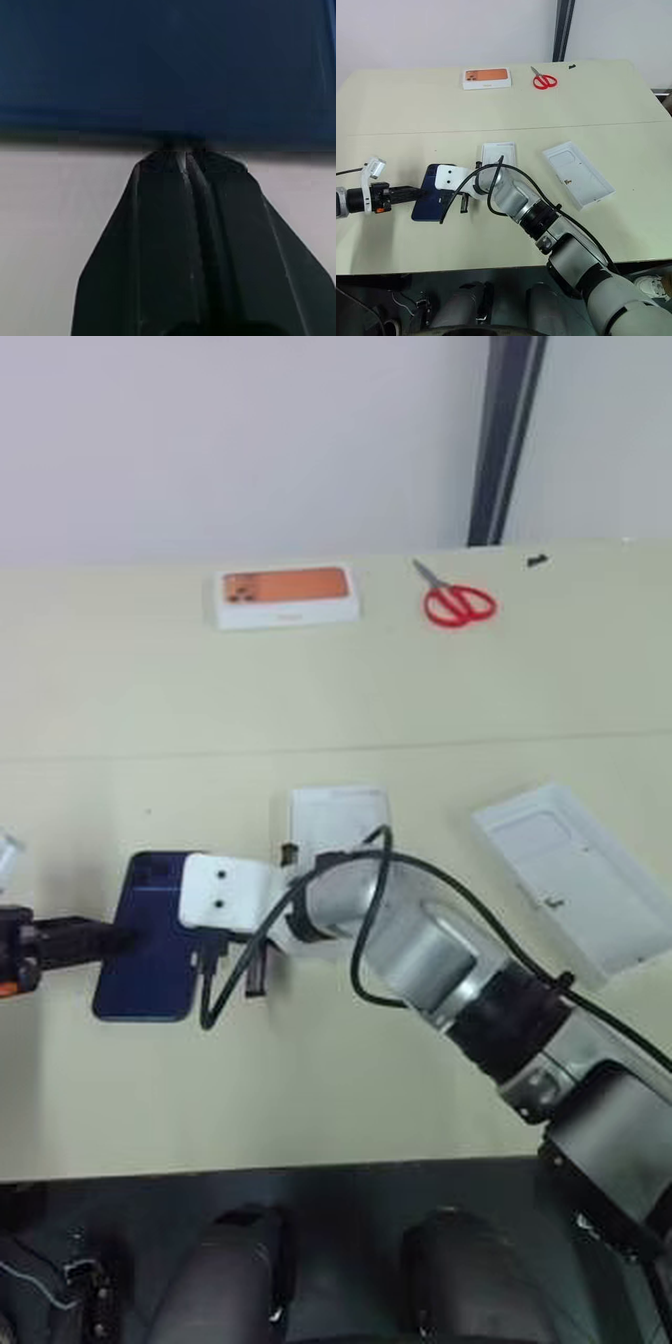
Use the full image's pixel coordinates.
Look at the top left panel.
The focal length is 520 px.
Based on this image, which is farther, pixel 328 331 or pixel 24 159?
pixel 24 159

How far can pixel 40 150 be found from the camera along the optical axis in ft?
0.310

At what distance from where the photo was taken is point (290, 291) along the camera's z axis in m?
0.063

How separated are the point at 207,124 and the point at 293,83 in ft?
0.074

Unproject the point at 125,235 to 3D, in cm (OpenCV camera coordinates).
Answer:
(-0.6, 0.9, 6.9)

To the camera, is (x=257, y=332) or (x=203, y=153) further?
(x=203, y=153)

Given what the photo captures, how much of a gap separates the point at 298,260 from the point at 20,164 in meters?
0.051

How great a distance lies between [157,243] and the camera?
0.066 metres

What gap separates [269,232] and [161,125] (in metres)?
0.034

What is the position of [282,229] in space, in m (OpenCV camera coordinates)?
(0.015, 0.008, 0.072)

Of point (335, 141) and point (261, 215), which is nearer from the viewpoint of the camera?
point (261, 215)

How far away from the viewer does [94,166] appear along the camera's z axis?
98 mm

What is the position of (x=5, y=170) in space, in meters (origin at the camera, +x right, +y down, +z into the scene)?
(-0.029, 0.000, 0.092)

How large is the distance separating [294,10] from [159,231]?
68mm

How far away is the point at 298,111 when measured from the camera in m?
0.107

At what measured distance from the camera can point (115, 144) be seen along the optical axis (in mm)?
98

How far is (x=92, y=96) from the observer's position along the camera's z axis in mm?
92

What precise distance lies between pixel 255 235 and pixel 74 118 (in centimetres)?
3.9

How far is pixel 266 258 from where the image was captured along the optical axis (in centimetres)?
6.6

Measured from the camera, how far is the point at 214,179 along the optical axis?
77mm
